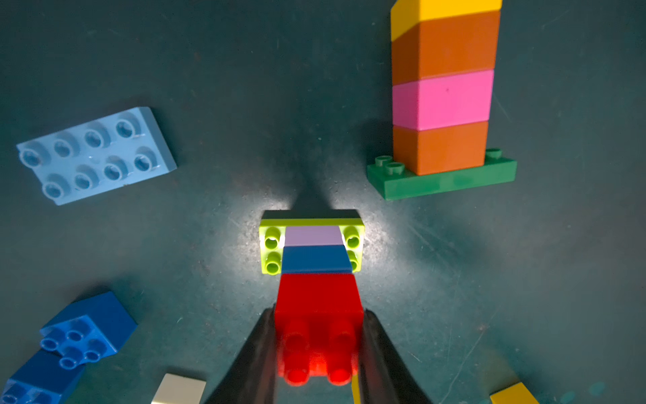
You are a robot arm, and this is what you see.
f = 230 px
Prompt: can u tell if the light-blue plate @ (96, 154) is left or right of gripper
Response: Left.

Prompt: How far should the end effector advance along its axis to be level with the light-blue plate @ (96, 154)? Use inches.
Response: Approximately 1.8 inches.

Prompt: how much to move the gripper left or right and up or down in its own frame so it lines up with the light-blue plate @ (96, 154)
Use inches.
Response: Left: 4.4 inches / up: 2.2 inches.

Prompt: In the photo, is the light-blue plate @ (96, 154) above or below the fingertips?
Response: Above.

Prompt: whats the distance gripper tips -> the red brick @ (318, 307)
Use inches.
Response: Approximately 1.0 inches.

